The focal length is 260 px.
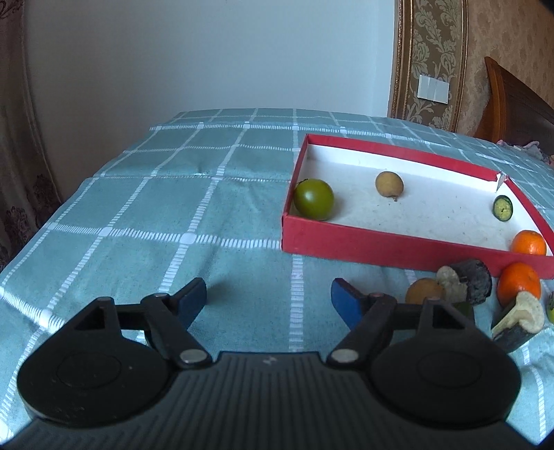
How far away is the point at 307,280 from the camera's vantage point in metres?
0.174

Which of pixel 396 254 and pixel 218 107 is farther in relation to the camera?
pixel 218 107

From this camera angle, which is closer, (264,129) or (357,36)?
(264,129)

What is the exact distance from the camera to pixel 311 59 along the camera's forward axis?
70.0 centimetres

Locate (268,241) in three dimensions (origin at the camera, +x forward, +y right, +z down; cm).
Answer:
(20.6, -0.1, 1.8)

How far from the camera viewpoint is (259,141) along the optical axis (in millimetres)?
393

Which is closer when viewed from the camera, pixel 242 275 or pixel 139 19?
pixel 242 275

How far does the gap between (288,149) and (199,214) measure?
0.192 metres

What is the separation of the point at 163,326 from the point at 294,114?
0.558 m

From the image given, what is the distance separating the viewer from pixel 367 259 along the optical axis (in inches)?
7.01

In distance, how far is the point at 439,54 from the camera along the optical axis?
2.142 feet

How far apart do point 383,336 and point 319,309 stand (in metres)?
0.084

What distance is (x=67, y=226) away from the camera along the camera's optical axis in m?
0.217

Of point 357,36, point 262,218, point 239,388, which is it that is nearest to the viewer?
point 239,388

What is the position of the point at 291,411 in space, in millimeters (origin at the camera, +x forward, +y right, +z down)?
(42, 5, 40)

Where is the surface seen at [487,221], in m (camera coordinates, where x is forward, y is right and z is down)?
(0.227, 0.261, 0.002)

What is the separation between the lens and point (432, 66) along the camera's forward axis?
680 millimetres

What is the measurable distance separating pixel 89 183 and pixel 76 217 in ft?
0.269

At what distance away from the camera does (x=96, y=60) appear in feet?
1.813

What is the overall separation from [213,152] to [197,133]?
0.377 ft

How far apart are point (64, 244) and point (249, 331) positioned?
0.657 ft

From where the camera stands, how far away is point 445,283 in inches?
5.33

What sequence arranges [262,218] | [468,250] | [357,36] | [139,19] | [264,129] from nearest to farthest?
[468,250] → [262,218] → [264,129] → [139,19] → [357,36]
